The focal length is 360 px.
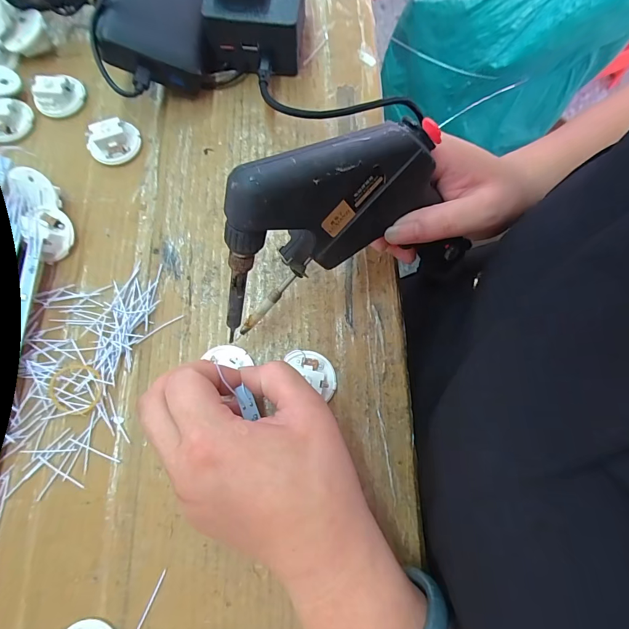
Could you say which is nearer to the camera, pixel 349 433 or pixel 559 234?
pixel 559 234

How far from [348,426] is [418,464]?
50 millimetres

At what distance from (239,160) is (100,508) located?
0.26 meters

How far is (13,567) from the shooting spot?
212 millimetres

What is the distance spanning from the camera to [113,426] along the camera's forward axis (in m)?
0.23

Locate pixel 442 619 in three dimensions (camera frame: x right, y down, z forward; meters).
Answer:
(0.057, 0.136, 0.160)

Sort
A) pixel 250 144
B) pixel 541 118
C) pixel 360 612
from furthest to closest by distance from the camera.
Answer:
pixel 541 118 > pixel 250 144 > pixel 360 612

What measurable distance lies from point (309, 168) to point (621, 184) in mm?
131

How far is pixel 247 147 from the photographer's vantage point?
286 millimetres

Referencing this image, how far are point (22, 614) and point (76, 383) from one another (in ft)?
0.43

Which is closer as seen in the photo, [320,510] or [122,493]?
[320,510]

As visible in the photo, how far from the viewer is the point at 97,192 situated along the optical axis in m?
0.28

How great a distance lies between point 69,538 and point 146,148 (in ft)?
0.90

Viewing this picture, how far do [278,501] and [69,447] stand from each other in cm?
15.6

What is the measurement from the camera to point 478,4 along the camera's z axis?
527 mm

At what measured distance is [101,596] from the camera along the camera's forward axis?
20.8cm

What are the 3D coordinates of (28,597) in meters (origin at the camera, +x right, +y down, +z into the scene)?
(-0.165, 0.163, 0.208)

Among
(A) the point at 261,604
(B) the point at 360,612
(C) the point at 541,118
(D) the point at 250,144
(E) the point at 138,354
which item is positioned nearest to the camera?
(B) the point at 360,612

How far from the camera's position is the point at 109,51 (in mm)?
259

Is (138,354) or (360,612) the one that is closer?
(360,612)

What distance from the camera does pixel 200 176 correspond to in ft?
0.92

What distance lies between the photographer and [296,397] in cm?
18.1

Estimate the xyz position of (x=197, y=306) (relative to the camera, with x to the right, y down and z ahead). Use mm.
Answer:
(-82, -5, 253)
